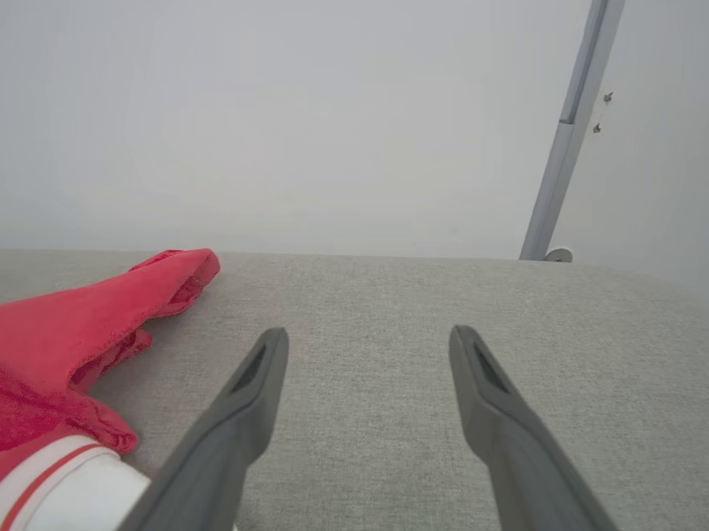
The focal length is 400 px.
Q: If I'm looking through this camera, how far away is the point at (x=74, y=117)?
A: 444 millimeters
Q: What distance is the point at (x=593, y=46) from the camera at?
A: 482 millimeters
Q: I want to know how far the point at (x=95, y=24) is from the camera.
A: 394 millimeters
Q: I need to know which is nearer the camera, the point at (x=589, y=34) or the point at (x=374, y=504).
A: the point at (x=374, y=504)
Q: Q: distance between the point at (x=32, y=201) and the point at (x=589, y=34)?
A: 721 millimeters
